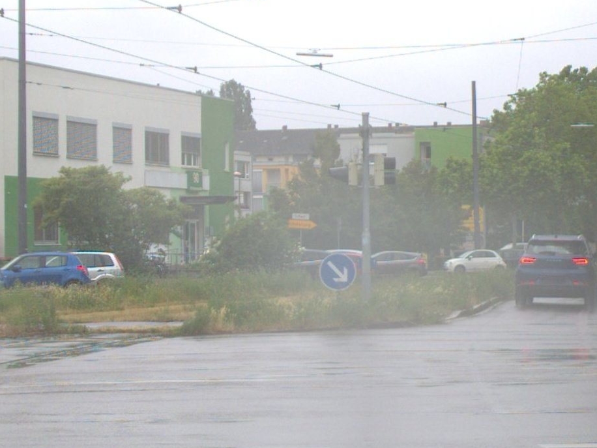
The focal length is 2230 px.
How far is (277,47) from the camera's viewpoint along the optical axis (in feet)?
118

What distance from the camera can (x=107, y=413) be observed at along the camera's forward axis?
18.6m

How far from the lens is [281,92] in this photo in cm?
3608

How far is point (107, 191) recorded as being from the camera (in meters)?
77.6
